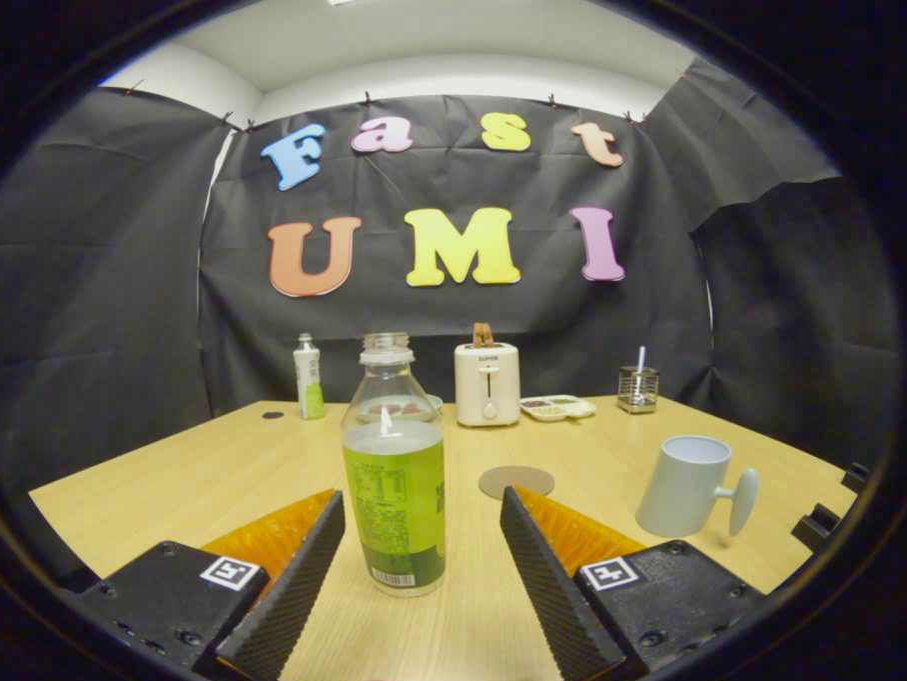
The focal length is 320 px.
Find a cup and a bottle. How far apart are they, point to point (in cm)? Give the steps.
Cup: at (687, 476), depth: about 17.5 cm
Bottle: at (391, 426), depth: about 15.4 cm
Difference in the image plane: about 23.3 cm
Depth difference = 17.5 - 15.4 = 2.1 cm
Straight-line distance = sqrt(difference in the image plane^2 + depth difference^2) = sqrt(23.3^2 + 2.1^2) = 23.4 cm
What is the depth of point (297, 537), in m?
0.094
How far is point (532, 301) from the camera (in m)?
0.890
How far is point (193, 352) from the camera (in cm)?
79.5
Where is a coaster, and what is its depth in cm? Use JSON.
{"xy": [505, 476], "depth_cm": 35.9}
